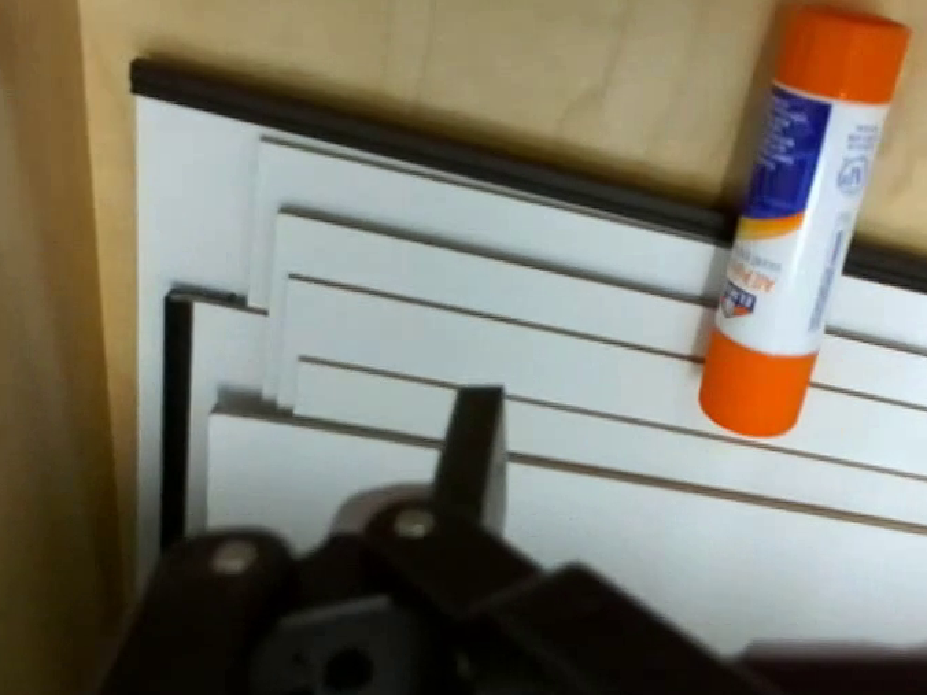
Question: The white boards or the glue stick, farther from camera? Return JSON.
Answer: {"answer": "white boards"}

Question: Along the viewing direction, how far away is the dark strip? Use cm. Return JSON.
Answer: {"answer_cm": 25}

Question: In the real world, how wide is the glue stick? Use cm. Return JSON.
Answer: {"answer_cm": 3}

